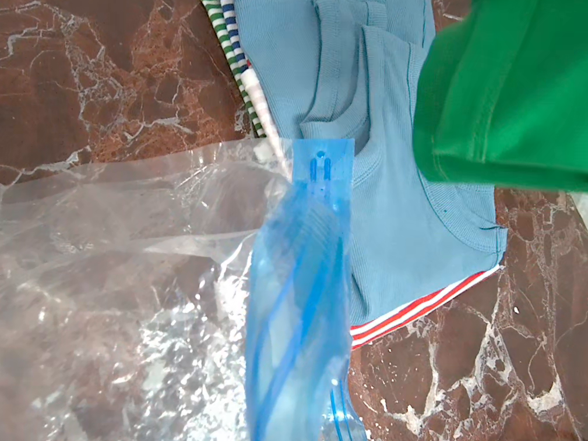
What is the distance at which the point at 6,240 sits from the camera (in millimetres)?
228

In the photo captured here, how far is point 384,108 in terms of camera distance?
1.179ft

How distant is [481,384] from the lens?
40.3cm

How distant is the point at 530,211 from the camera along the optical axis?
1.682ft

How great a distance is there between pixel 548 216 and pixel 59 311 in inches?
21.83

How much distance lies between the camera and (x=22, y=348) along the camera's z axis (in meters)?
0.218

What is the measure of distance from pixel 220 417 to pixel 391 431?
157mm

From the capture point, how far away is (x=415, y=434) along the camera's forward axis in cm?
34.8

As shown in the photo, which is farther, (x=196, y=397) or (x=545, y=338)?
(x=545, y=338)

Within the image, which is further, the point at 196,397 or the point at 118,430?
the point at 196,397

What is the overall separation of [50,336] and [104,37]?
0.208 meters

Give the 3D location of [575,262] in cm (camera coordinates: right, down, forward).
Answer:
(35.3, 5.2, 53.5)

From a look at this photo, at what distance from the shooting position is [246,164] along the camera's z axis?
0.327m

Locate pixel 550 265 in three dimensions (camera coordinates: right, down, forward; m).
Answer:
(0.306, 0.053, 0.507)

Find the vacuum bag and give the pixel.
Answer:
[158,362]

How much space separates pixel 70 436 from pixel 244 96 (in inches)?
10.53

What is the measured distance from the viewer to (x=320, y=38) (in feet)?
1.146

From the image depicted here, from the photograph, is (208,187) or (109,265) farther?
(208,187)
